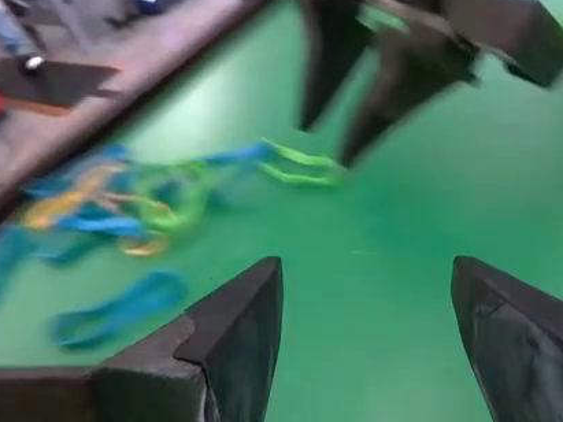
Question: Where along the depth axis is the spot at pixel (289, 330), counting from the camera? Roughly is fine. Don't use digits.
Answer: Twenty-two centimetres

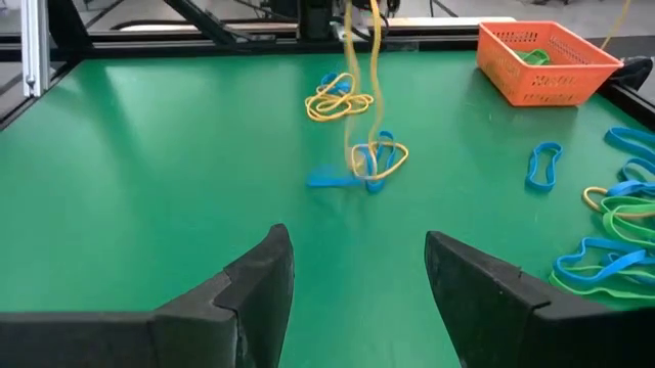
Question: Where along the depth axis is the spot at pixel (226, 53), counting from the camera? Roughly is fine. Don't use digits.
Answer: Fifty centimetres

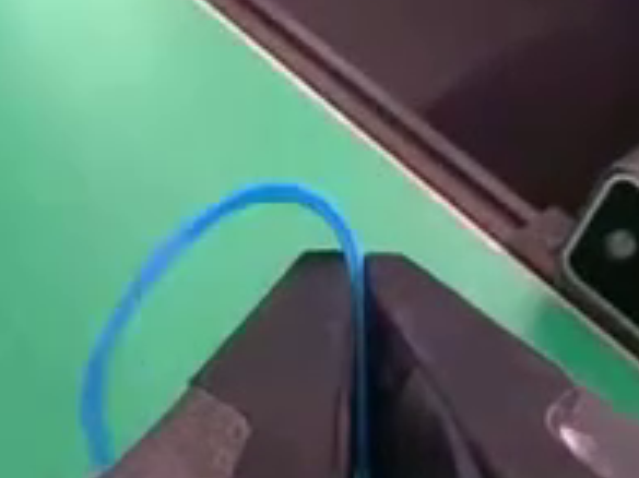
Question: Where along the depth axis is the spot at pixel (201, 158), counting from the camera? Roughly is fine. Don't use digits.
Answer: Thirty-four centimetres

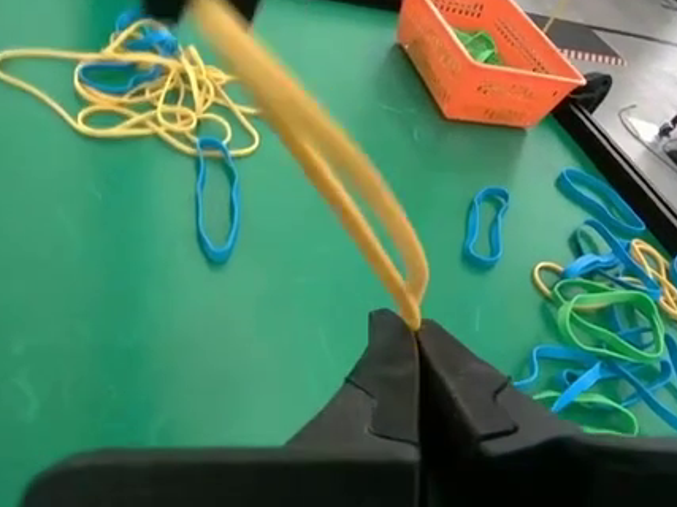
Question: Where along the depth axis is the spot at pixel (59, 27), counting from the camera? Roughly is fine. Don't use digits.
Answer: Thirty-three centimetres

